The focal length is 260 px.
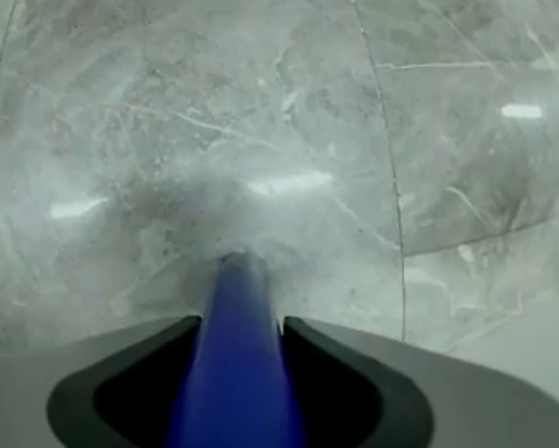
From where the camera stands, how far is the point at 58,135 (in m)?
0.174

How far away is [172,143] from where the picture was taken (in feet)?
0.611

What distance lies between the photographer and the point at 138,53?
0.581 ft

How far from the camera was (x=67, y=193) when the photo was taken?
17.9cm

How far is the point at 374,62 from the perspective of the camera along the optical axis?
7.80 inches

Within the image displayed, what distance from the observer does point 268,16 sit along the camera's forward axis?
0.612ft

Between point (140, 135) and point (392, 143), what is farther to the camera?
point (392, 143)

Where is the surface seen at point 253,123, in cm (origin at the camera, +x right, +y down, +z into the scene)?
(-2.0, -7.9, 19.1)

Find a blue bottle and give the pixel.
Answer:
(232,413)

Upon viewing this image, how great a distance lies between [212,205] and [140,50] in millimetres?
158

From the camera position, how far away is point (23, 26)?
15.5 centimetres

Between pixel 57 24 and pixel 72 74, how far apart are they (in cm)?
7.9

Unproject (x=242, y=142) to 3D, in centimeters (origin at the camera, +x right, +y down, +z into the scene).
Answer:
(-2.8, -6.4, 19.2)

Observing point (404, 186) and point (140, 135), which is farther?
point (404, 186)

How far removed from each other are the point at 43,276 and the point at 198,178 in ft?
0.586

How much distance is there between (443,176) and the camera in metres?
0.209
